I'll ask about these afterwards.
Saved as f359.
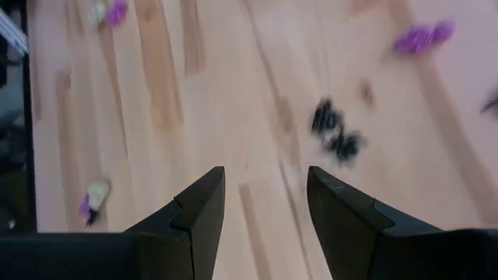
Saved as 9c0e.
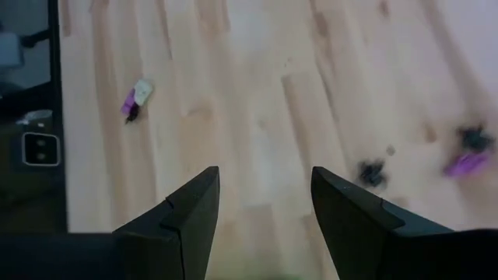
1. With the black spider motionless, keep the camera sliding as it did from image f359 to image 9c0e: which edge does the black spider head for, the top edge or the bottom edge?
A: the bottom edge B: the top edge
A
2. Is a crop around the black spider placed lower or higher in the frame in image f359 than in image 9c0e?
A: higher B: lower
A
